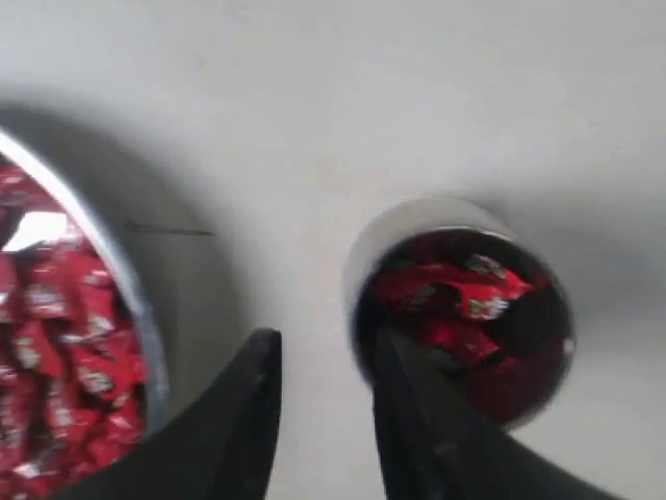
What depth would a depth sensor at the camera report for the point at (586, 332)?

0.227 metres, roughly.

Compare the depth of the point at (488, 83) and the point at (399, 270). Which is farther?

It would be the point at (488, 83).

Which of the two, the point at (182, 361) or the point at (449, 78), is further from the camera?

That's the point at (182, 361).

is the point at (233, 28) further away than 0.5 metres from cam

No.

How far away does the point at (99, 367) sit from the point where this was shot?

Around 0.221 metres.

Now find how far the point at (99, 367) is from the point at (449, 78).

~0.192 metres

